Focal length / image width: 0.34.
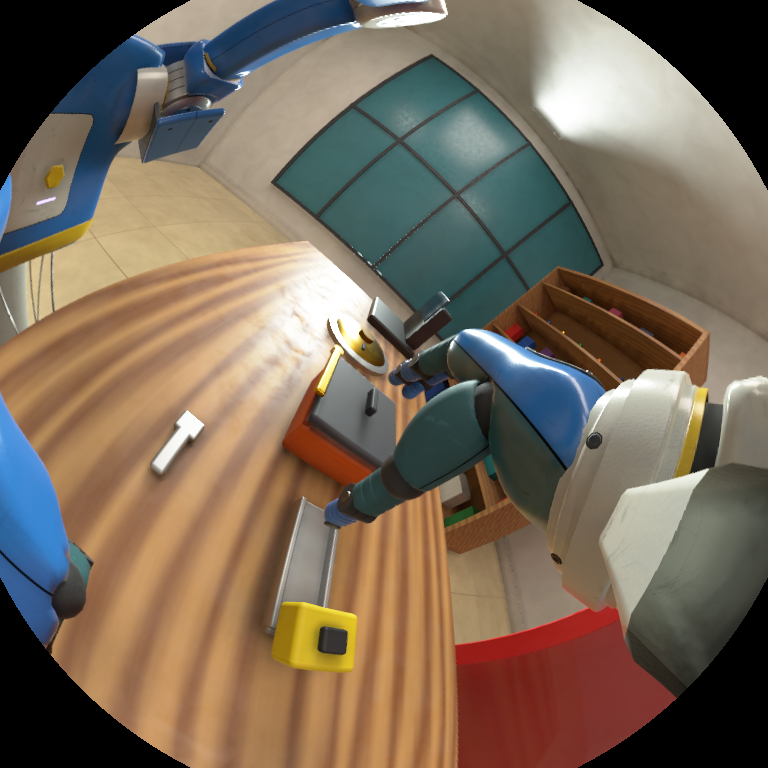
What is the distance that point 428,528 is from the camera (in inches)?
14.54

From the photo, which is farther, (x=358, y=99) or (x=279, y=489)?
(x=358, y=99)

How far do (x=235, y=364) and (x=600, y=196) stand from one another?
181.48 inches

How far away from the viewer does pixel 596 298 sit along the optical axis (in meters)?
1.89

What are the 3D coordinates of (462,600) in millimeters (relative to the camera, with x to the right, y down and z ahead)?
(553, 1525, 1317)

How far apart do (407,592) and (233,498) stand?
0.775ft

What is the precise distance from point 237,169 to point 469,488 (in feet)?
16.88

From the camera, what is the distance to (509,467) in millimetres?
63

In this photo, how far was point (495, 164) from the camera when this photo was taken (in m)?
2.41

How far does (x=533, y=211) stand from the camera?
2738 millimetres

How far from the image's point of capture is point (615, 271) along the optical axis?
293.1 cm

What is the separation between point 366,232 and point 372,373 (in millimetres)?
3268

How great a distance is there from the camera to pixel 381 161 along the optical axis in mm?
2547

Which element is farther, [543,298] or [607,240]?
[607,240]

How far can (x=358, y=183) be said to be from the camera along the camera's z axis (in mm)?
2728

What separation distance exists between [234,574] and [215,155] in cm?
504.6

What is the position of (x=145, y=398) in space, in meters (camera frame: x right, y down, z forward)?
(-0.219, 0.013, 0.166)

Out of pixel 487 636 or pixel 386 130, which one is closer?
pixel 487 636

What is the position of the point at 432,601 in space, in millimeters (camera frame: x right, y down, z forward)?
(66, 298, 263)

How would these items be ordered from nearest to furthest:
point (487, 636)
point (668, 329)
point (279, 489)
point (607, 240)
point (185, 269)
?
point (279, 489)
point (185, 269)
point (668, 329)
point (487, 636)
point (607, 240)

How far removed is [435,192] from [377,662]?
12.863 feet

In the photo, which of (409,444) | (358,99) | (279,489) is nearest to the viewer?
(409,444)

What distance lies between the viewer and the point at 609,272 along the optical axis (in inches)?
120.01
